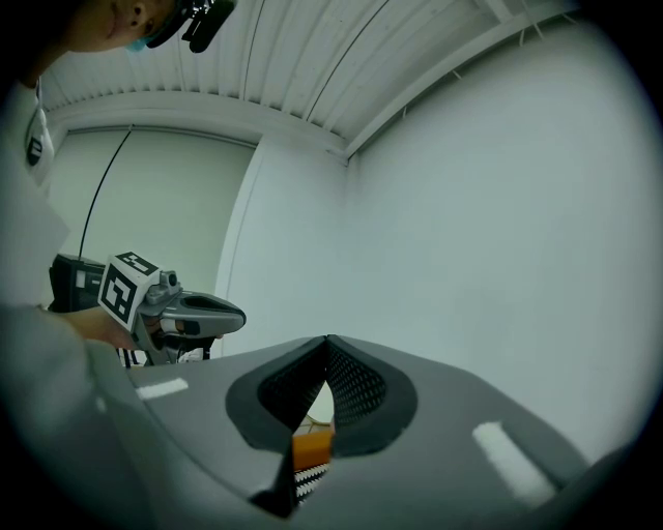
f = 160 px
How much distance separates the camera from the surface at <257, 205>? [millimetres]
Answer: 1371
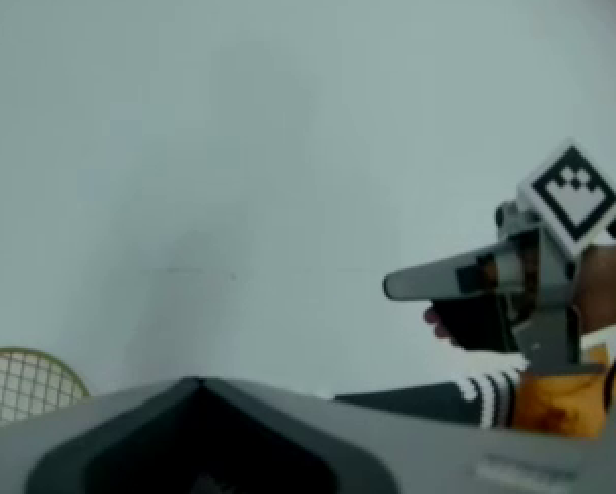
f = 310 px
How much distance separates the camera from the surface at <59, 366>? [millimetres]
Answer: 520
